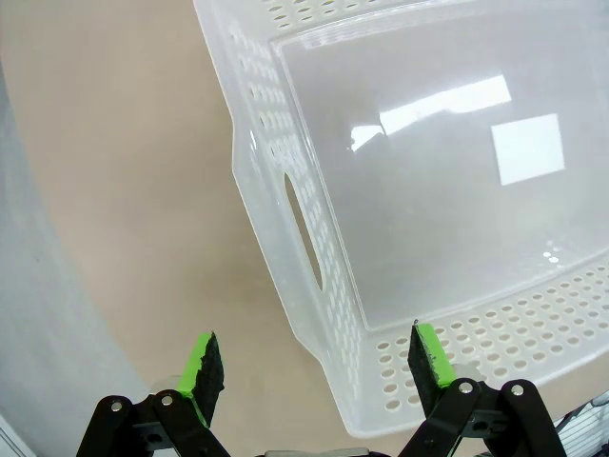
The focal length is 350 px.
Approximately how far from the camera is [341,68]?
0.554ft

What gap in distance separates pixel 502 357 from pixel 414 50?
0.174 meters

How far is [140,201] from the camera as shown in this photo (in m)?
0.204

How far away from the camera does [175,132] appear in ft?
0.619

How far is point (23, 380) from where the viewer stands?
532 mm

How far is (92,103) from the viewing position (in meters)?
0.186

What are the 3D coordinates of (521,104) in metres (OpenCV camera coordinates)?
(0.126, -0.075, 0.163)

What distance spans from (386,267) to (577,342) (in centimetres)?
12.4

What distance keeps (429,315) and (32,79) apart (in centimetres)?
33.3

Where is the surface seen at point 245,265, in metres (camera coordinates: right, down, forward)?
(-0.036, 0.020, 0.211)

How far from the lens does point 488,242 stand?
19.1cm

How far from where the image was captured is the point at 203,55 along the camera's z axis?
17.3 cm

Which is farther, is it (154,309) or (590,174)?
(154,309)

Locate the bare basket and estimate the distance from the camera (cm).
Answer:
(277, 190), 12.3 cm

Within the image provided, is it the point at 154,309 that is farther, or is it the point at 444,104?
the point at 154,309

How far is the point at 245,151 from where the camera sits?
0.376ft

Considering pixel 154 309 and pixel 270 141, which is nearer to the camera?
pixel 270 141

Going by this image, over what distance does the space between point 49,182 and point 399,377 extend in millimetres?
272
